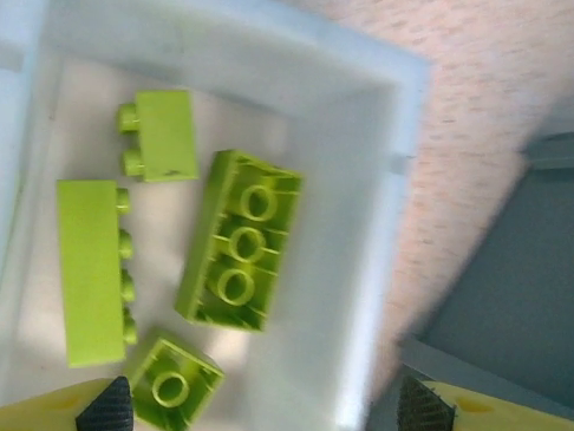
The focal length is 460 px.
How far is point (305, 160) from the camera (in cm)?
19.5
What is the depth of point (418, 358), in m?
0.236
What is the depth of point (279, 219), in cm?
18.1
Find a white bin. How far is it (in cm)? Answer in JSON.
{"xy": [295, 89], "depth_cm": 16.8}
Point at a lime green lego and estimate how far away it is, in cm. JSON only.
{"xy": [250, 200], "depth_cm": 18.0}
